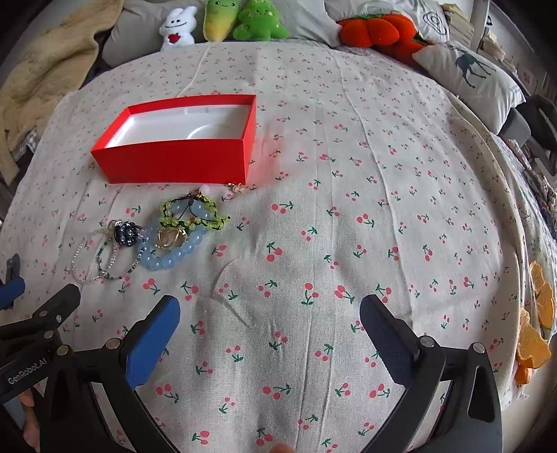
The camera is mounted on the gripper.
[INFO] point (318, 78) depth (from camera): 0.329 m
[INFO] point (277, 337) z-depth: 0.134 m
[INFO] distance from point (277, 337) to point (370, 248): 0.108 m
